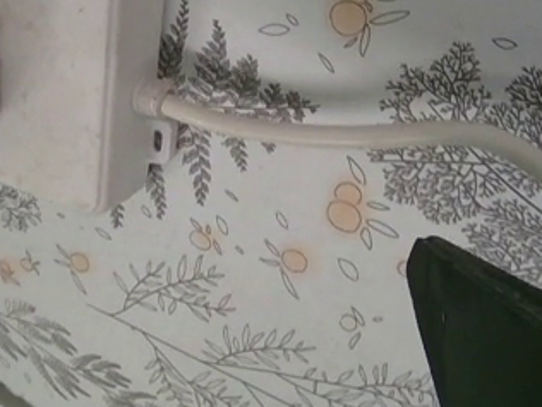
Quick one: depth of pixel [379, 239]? 21.0 cm
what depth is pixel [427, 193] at 19.9 cm
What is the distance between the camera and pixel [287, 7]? 19.2 cm
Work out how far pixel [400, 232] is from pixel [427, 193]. 1.5 cm
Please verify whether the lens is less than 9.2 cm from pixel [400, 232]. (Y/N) N
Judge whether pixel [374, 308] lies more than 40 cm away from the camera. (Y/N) N
